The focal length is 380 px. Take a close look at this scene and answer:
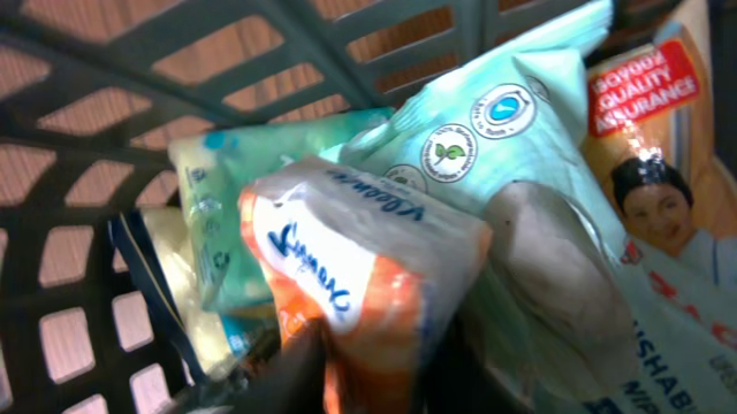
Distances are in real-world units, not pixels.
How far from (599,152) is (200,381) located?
163 millimetres

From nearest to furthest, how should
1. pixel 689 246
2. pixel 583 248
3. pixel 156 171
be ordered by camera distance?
pixel 583 248, pixel 689 246, pixel 156 171

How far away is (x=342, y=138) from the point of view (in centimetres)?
11.9

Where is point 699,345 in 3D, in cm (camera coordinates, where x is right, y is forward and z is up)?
(6.3, 7.1, -2.6)

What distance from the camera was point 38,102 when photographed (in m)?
0.076

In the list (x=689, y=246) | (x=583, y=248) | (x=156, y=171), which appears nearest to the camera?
(x=583, y=248)

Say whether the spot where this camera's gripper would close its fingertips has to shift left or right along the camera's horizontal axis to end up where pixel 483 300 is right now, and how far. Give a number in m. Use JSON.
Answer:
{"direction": "right", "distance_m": 0.025}

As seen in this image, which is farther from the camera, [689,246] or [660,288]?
[689,246]

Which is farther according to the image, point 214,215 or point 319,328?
point 214,215

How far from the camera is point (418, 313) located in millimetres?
63

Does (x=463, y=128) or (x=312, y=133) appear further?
(x=312, y=133)

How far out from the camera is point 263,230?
3.24 inches

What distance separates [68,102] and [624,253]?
119mm

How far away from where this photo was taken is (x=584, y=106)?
0.092m

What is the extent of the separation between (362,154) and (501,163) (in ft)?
0.132

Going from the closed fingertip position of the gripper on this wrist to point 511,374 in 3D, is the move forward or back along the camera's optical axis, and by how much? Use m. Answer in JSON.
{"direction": "back", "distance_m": 0.017}

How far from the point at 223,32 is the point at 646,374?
0.345 ft

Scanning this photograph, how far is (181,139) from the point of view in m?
0.109

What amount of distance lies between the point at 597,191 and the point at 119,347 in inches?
6.30

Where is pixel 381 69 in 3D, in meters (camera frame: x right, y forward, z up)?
(0.003, 0.103, 0.038)

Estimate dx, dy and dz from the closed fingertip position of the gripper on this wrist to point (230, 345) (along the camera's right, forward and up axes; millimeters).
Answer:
(-50, 40, -17)

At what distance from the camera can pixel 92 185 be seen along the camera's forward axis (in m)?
0.113

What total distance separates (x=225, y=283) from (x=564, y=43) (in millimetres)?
108

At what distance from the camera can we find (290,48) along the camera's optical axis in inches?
3.23

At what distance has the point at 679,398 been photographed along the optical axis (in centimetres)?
7.1

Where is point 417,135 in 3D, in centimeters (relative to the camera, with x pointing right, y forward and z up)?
(1.2, 9.6, 1.9)

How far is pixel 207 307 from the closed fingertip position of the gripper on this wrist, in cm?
4.8
